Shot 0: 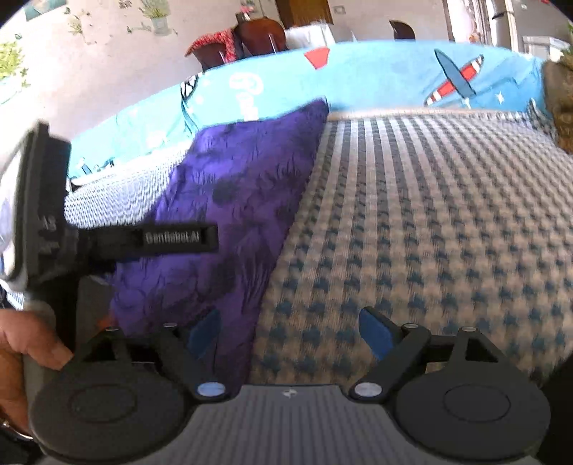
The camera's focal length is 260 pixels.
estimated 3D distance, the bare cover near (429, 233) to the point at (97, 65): 190.3cm
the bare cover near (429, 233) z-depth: 21.9cm
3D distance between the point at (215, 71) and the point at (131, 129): 30.7cm
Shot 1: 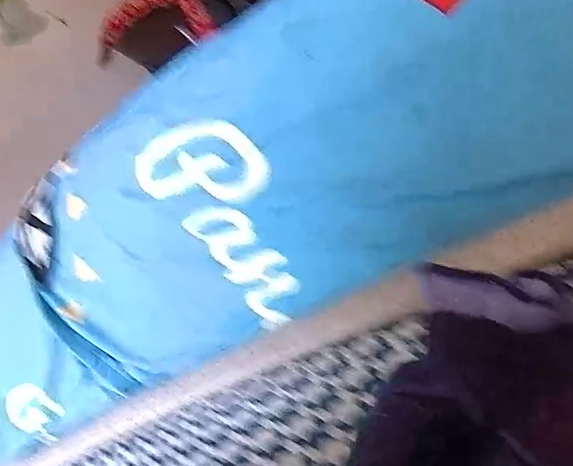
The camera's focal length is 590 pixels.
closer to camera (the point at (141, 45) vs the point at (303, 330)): the point at (303, 330)
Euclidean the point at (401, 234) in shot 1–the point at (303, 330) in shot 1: 7.9cm
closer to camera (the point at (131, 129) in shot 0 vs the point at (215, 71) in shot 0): the point at (215, 71) in shot 0
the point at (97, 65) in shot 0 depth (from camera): 103.2cm
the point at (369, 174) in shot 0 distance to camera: 31.8cm
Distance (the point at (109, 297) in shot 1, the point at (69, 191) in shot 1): 8.2cm
